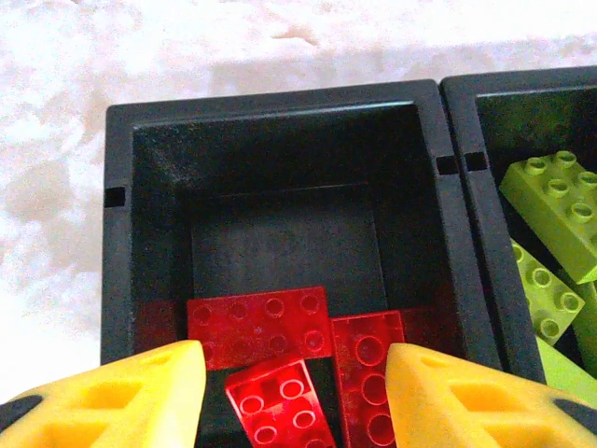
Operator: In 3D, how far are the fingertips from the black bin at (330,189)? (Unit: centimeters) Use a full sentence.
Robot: Distance from the claw tips to the black bin at (330,189) is estimated at 12.3 centimeters.
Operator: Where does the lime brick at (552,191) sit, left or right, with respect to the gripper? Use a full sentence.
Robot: With respect to the fingers, the lime brick at (552,191) is located on the right.
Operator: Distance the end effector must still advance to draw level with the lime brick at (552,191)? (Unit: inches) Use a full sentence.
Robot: The lime brick at (552,191) lies ahead of the gripper tips, along the gripper axis, by 3.7 inches.
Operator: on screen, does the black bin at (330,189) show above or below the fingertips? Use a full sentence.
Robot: In the picture, the black bin at (330,189) is above the fingertips.
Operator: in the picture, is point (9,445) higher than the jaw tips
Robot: No.
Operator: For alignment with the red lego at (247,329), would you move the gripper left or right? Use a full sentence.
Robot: To grasp the red lego at (247,329), the jaws have to slide left.
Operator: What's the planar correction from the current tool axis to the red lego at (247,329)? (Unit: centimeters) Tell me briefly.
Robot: The gripper should go 2.0 centimeters left and 3.6 centimeters down.
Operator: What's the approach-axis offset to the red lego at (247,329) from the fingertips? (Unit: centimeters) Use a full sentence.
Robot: The forward offset of the red lego at (247,329) from the gripper's fingertips along the tool axis is 5.2 centimeters.
